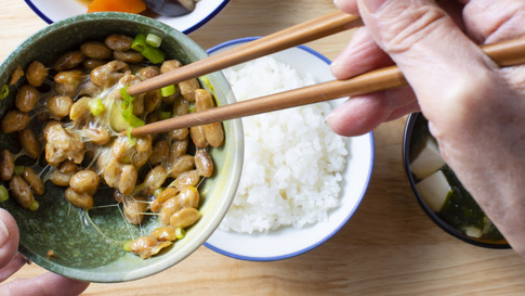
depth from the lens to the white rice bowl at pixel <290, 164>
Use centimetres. 43.0
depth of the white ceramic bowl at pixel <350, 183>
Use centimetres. 43.3
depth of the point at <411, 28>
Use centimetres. 28.1
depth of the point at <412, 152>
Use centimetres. 43.3
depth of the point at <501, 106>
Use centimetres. 27.8
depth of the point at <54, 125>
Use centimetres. 36.0
